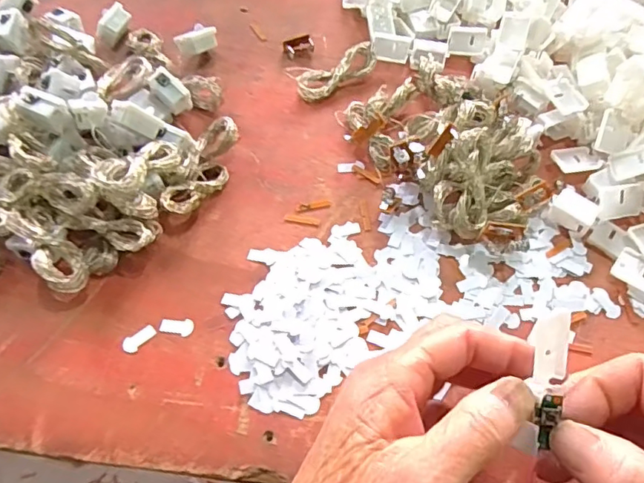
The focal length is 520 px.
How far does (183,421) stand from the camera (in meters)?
0.258

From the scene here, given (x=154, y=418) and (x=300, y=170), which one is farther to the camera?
(x=300, y=170)

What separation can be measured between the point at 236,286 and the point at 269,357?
4.9 centimetres

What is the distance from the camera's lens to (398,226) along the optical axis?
1.024ft

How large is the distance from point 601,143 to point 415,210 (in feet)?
0.428

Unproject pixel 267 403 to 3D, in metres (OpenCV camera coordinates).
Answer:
(-0.027, 0.081, 0.261)

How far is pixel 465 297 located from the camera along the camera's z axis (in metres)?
0.288

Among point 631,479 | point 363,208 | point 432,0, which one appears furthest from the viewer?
point 432,0

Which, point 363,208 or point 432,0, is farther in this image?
point 432,0

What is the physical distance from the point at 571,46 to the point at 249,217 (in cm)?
26.1

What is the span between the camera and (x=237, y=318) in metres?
0.285

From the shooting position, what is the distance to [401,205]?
320 millimetres

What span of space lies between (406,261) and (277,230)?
8.1 cm

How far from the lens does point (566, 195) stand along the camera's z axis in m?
0.310

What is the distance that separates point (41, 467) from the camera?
769 millimetres

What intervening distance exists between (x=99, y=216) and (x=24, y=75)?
13.6cm

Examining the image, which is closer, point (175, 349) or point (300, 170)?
point (175, 349)

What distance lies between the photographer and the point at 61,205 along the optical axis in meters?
0.298

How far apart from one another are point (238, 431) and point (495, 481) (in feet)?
0.412

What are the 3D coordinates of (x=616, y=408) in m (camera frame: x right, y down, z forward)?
(0.111, 0.063, 0.189)

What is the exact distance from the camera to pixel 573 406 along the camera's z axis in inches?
7.40

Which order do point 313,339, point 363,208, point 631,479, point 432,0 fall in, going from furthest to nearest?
point 432,0 → point 363,208 → point 313,339 → point 631,479

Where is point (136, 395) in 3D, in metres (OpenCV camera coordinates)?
(-0.093, 0.077, 0.265)
